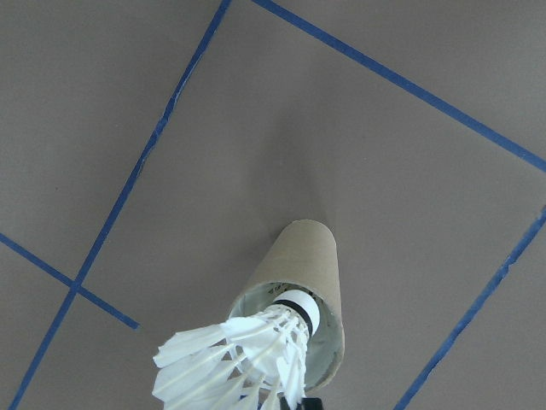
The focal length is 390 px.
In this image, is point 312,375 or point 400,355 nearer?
point 312,375

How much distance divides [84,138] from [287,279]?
0.351 meters

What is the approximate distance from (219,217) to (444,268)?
25.2cm

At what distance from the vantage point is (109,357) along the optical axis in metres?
0.496

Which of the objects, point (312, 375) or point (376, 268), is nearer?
point (312, 375)

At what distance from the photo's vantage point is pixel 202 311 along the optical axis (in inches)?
18.39

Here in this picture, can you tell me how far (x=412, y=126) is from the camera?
15.85 inches

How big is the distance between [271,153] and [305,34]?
0.424 ft

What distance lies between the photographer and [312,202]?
1.409 feet

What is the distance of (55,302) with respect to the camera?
0.498 metres

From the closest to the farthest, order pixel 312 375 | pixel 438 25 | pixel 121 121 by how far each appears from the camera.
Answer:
pixel 312 375, pixel 438 25, pixel 121 121

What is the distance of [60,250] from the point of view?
486mm

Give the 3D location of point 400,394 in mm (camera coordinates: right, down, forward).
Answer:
(153, 197, 443)

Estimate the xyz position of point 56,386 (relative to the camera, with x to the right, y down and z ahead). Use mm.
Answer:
(-287, 222, 516)

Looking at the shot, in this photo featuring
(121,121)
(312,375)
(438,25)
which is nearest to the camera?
(312,375)

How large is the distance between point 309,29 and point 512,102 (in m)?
0.221

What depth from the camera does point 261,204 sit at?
0.438 metres

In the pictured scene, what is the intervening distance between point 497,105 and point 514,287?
19.2 cm

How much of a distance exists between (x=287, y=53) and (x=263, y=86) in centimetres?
4.3

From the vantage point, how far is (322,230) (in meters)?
0.399

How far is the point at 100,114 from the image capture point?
454mm

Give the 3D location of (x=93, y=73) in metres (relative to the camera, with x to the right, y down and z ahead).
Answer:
(-0.204, -0.174, 0.448)
